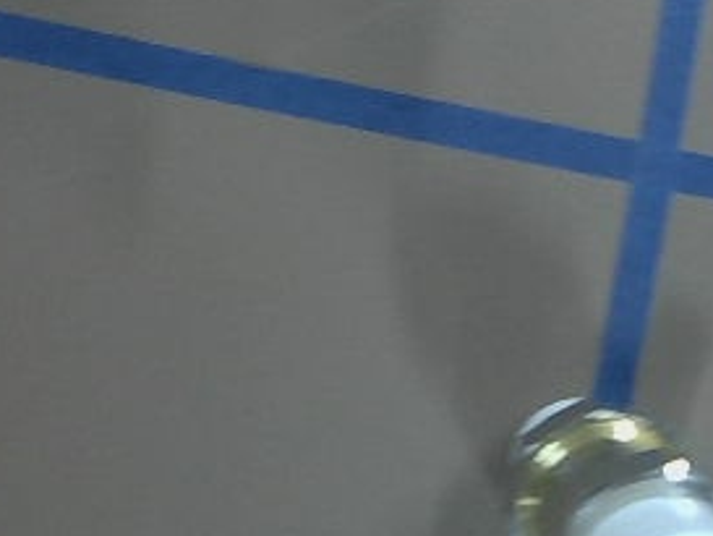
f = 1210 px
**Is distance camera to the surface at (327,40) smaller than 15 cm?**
no

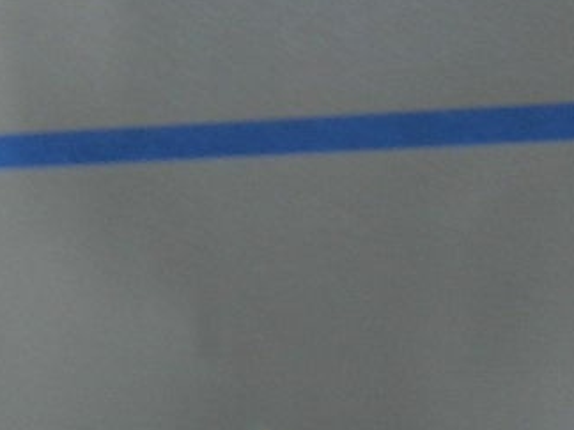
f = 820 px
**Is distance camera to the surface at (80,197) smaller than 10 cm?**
no

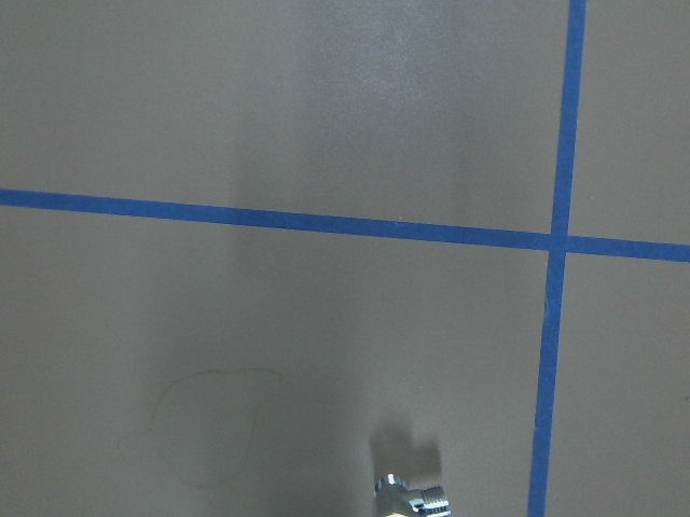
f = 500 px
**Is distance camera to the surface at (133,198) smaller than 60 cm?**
yes

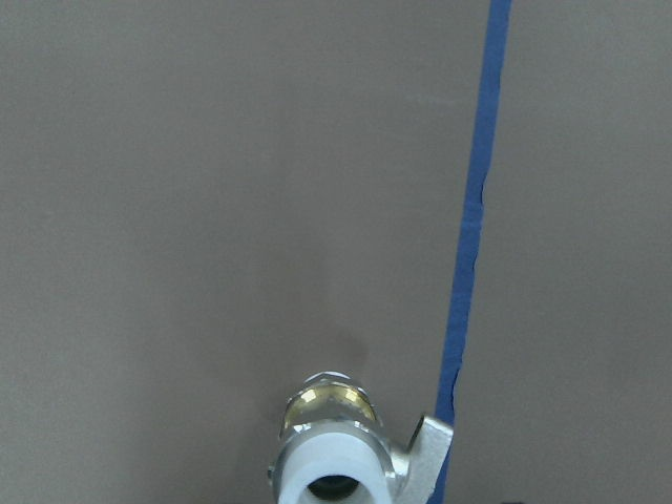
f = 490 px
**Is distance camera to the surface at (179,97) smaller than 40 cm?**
yes

